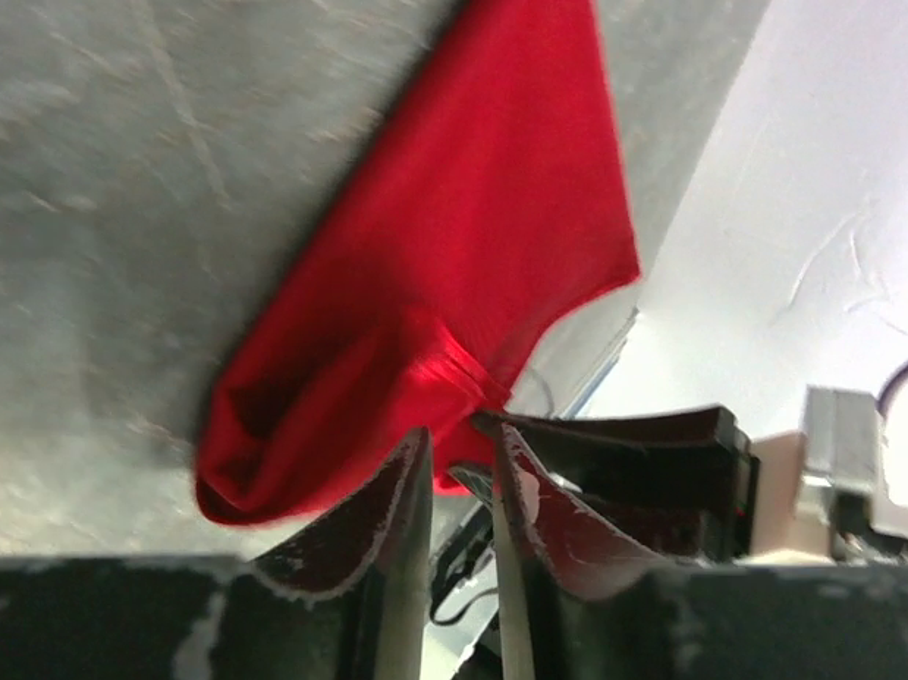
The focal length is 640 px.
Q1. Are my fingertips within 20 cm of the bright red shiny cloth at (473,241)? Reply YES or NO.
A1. YES.

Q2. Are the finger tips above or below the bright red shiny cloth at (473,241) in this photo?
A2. Below.

